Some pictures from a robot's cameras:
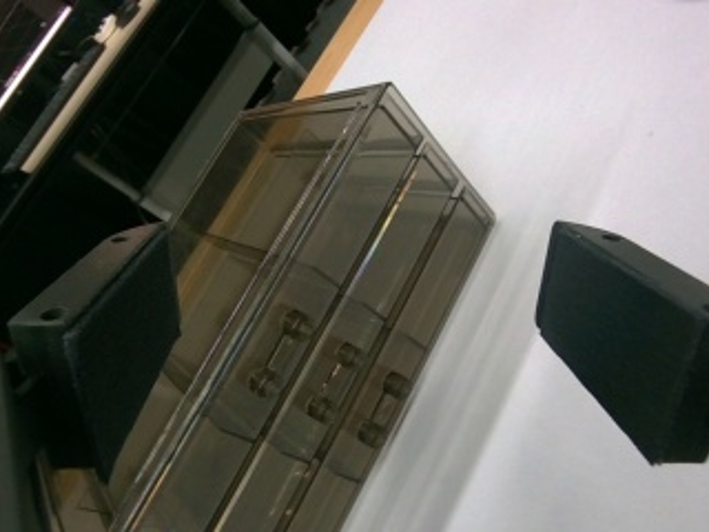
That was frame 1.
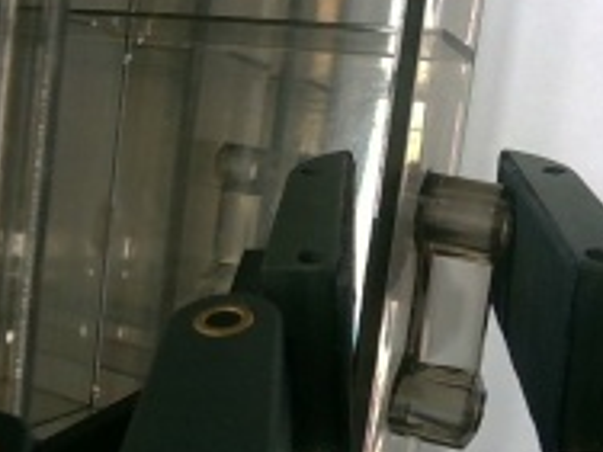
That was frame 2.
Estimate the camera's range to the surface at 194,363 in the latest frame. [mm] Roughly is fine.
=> Roughly 70 mm.
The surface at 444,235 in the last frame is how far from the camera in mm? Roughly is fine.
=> 101 mm or so.
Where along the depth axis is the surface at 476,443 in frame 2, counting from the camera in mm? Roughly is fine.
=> 186 mm or so.
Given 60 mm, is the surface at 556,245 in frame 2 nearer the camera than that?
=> no
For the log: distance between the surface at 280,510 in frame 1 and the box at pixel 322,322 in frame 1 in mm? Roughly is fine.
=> Somewhere around 82 mm.
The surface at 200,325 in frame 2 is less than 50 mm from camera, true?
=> no
